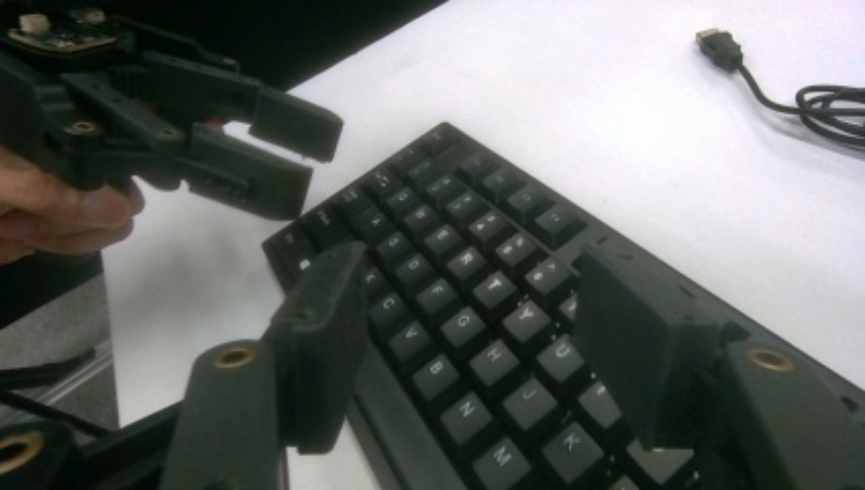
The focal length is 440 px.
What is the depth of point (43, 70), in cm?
15.3
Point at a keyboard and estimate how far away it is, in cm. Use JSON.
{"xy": [484, 411], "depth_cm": 14.5}
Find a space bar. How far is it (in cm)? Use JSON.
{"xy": [398, 442], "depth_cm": 15.0}
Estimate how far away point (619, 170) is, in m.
0.23
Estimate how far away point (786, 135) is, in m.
0.21
